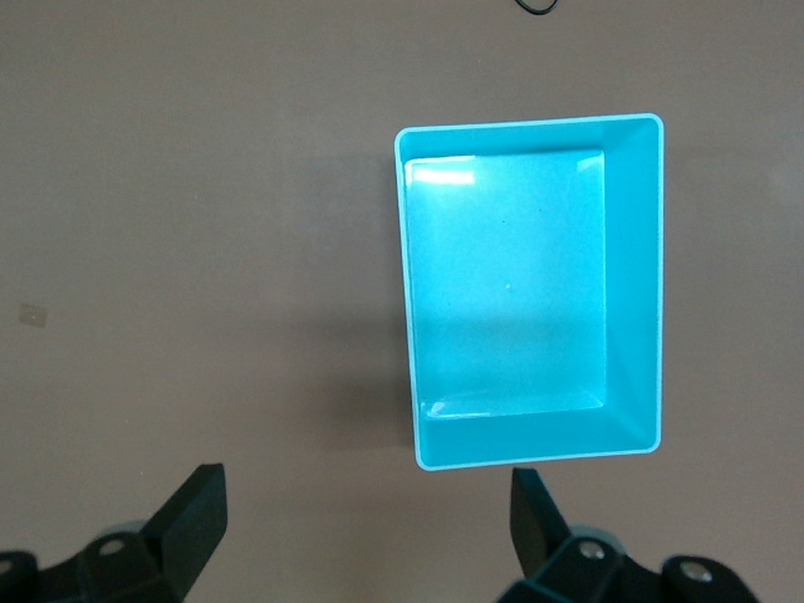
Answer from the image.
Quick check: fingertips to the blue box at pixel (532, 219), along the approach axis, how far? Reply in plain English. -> Approximately 38.7 cm.
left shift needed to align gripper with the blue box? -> No.
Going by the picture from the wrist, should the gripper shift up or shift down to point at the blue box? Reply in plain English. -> Move up in the image.
